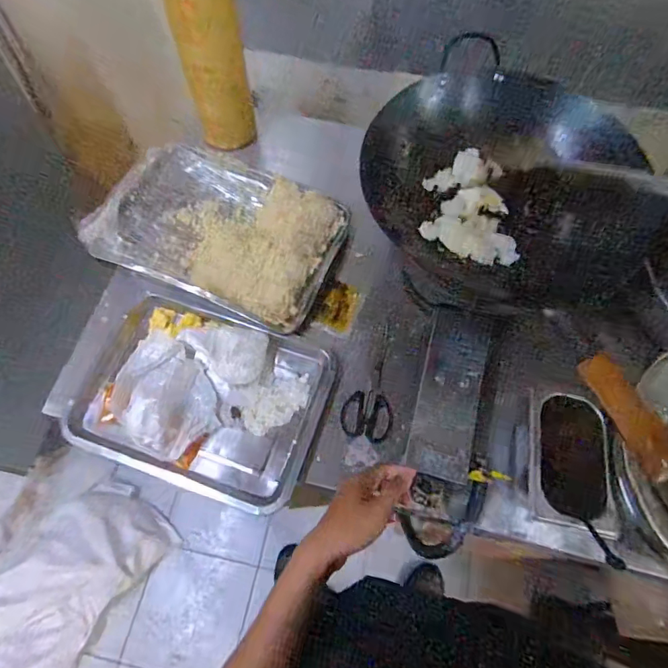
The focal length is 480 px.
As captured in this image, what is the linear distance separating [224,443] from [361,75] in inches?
34.51

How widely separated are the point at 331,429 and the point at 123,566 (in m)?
1.052

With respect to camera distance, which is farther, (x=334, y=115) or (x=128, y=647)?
(x=128, y=647)

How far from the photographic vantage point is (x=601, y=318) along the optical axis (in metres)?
0.646

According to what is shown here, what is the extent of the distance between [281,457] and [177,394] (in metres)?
0.179

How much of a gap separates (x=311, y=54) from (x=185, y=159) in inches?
17.03

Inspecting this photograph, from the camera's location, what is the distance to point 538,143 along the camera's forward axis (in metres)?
0.697

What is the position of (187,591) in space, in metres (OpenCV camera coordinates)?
(-0.439, 0.773, 1.458)

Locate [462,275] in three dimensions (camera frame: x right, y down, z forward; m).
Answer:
(0.184, -0.084, 0.679)

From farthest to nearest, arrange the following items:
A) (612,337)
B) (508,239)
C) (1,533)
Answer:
1. (1,533)
2. (508,239)
3. (612,337)

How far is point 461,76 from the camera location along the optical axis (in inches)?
27.22

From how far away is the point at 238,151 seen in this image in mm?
946

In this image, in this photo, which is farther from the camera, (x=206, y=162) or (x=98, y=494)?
(x=98, y=494)

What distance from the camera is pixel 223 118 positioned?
878mm

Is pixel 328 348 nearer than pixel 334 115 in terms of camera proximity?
Yes

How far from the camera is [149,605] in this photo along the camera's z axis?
1432 millimetres

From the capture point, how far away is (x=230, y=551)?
150.4 centimetres

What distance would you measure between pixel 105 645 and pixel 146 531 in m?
0.333

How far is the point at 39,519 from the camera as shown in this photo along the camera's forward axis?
53.17 inches

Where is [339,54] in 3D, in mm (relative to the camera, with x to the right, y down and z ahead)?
(13, -636, 1072)

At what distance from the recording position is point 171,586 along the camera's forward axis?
56.96 inches

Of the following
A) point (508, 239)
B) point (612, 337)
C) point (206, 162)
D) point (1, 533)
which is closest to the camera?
point (612, 337)

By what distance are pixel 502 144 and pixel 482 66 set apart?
11.9 centimetres
